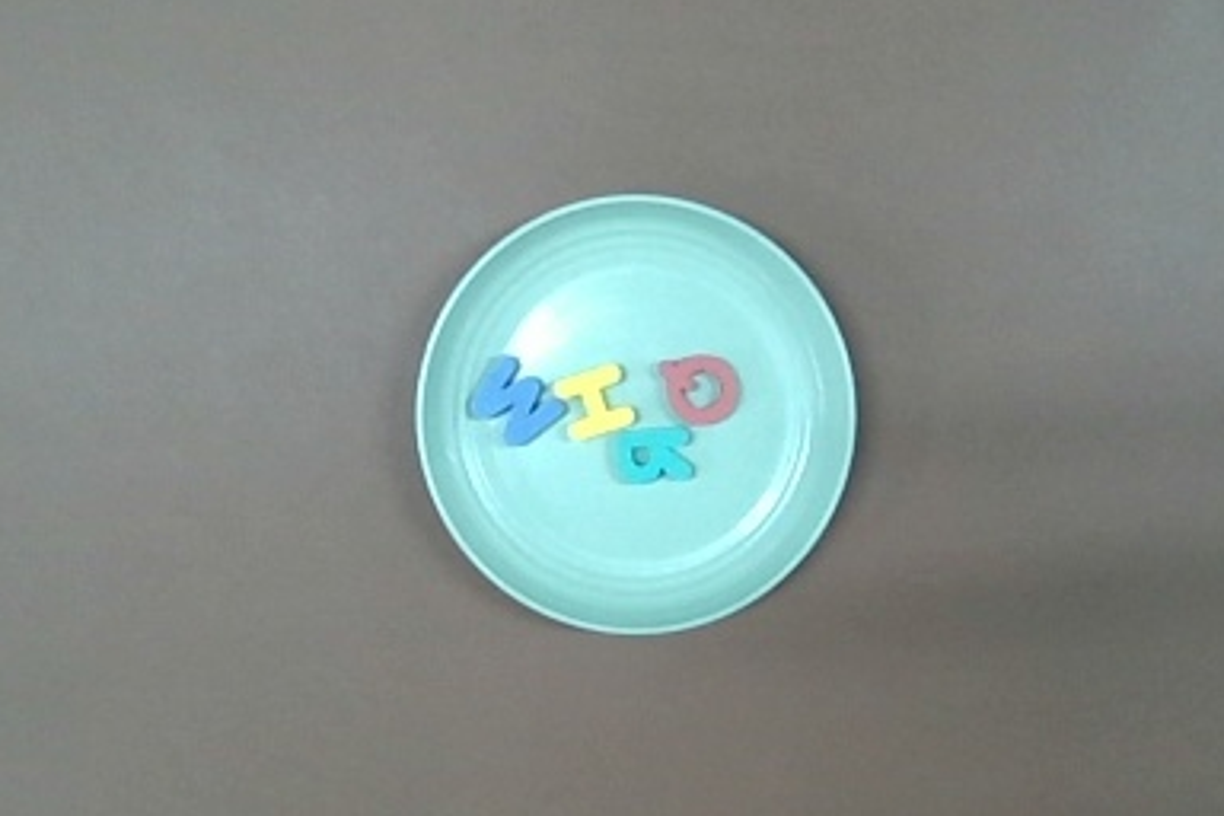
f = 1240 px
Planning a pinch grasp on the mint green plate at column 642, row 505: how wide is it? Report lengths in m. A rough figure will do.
0.20
